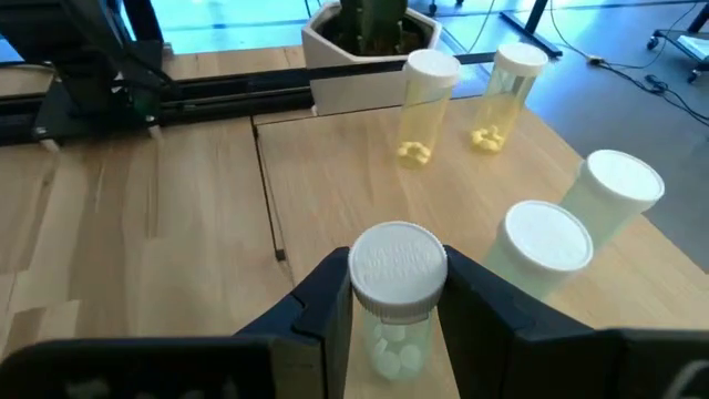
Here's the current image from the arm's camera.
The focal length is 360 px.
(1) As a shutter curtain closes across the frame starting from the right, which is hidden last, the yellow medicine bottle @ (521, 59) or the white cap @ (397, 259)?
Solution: The white cap.
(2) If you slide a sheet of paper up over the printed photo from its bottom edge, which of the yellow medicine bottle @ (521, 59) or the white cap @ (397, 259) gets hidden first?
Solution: The white cap.
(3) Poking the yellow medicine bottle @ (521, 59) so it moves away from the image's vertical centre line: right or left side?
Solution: Left.
